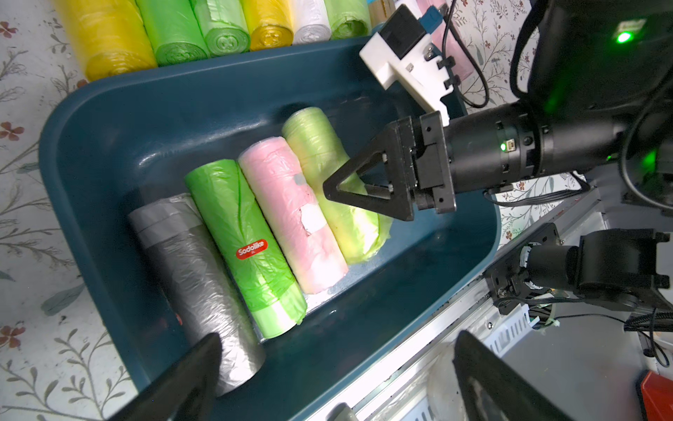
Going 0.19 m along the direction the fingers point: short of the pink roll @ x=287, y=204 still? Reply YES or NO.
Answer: NO
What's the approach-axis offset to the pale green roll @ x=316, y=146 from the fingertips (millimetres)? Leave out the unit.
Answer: 153
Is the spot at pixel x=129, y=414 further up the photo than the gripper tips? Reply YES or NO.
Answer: NO
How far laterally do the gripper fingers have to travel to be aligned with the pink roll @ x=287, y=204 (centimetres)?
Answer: left by 4.0
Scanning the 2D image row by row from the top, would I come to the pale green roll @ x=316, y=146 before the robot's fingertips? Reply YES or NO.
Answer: YES
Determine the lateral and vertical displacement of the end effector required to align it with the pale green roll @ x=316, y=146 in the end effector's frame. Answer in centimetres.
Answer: left by 1.8, up by 3.9
